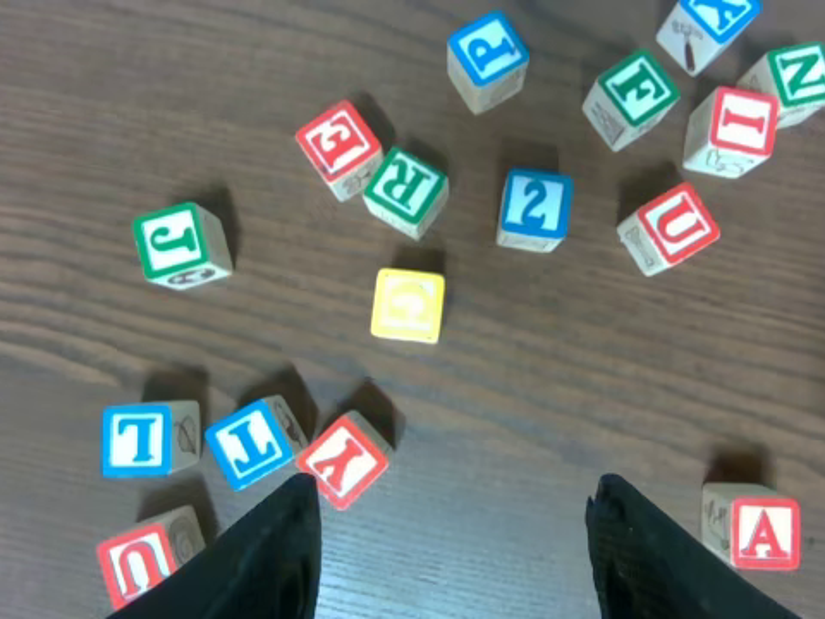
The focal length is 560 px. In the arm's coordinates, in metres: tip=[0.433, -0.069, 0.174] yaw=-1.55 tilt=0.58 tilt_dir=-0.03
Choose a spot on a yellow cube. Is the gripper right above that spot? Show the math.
Yellow cube: at (406, 317)
Spot straight below the gripper: (434, 424)
Offset right in the image ≈ -0.013 m
Offset up in the image ≈ 0.049 m
Image right, in the arm's axes = (cos(yaw), sin(yaw)) = (cos(-1.55), sin(-1.55)) = (0.021, -1.000)
Image up, in the arm's axes = (-sin(yaw), cos(yaw)) = (1.000, 0.021)
Move = offset right × image right + offset up × image up = -0.013 × (0.021, -1.000) + 0.049 × (1.000, 0.021) = (0.049, 0.014) m
Target = tip + move = (0.433, -0.069) + (0.049, 0.014) = (0.482, -0.055) m
Distance to move = √(0.049² + 0.014²) = 0.051 m
Lined up (within 0.02 m)? 0.051 ≥ 0.02, so no
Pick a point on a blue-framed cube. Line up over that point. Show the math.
Blue-framed cube: at (150, 430)
Spot straight below the gripper: (434, 424)
Offset right in the image ≈ -0.124 m
Offset up in the image ≈ -0.002 m
Image right, in the arm's axes = (cos(yaw), sin(yaw)) = (cos(-1.55), sin(-1.55)) = (0.021, -1.000)
Image up, in the arm's axes = (-sin(yaw), cos(yaw)) = (1.000, 0.021)
Move = offset right × image right + offset up × image up = -0.124 × (0.021, -1.000) + (-0.002) × (1.000, 0.021) = (-0.005, 0.124) m
Target = tip + move = (0.433, -0.069) + (-0.005, 0.124) = (0.428, 0.055) m
Distance to move = √((-0.005)² + 0.124²) = 0.124 m
Lined up before the move (within 0.02 m)? 0.124 ≥ 0.02, so no
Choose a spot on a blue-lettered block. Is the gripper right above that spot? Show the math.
Blue-lettered block: at (537, 200)
Spot straight below the gripper: (434, 424)
Offset right in the image ≈ 0.045 m
Offset up in the image ≈ 0.103 m
Image right, in the arm's axes = (cos(yaw), sin(yaw)) = (cos(-1.55), sin(-1.55)) = (0.021, -1.000)
Image up, in the arm's axes = (-sin(yaw), cos(yaw)) = (1.000, 0.021)
Move = offset right × image right + offset up × image up = 0.045 × (0.021, -1.000) + 0.103 × (1.000, 0.021) = (0.104, -0.043) m
Target = tip + move = (0.433, -0.069) + (0.104, -0.043) = (0.537, -0.112) m
Distance to move = √(0.104² + (-0.043)²) = 0.113 m
Lined up (within 0.02 m)? 0.113 ≥ 0.02, so no
